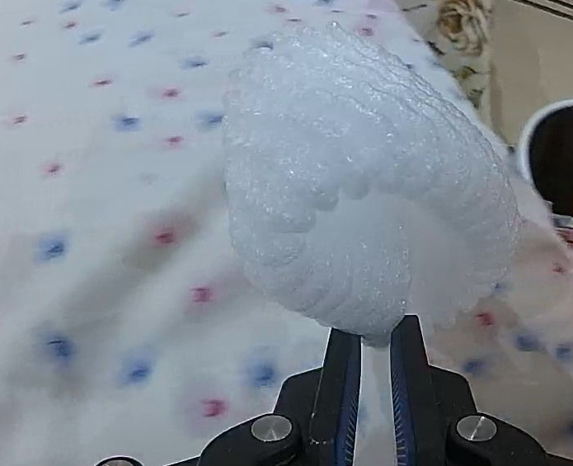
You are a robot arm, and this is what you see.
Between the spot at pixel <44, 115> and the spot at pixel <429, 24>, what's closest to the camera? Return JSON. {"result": "spot at pixel <44, 115>"}
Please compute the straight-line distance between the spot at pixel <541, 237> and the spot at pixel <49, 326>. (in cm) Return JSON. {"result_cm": 19.6}
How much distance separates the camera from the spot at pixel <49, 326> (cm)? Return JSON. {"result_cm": 15.8}
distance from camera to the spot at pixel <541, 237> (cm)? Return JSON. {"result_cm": 19.9}
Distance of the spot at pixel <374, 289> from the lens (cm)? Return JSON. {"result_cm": 9.4}
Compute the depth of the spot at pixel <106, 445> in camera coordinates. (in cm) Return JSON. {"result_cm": 13.8}
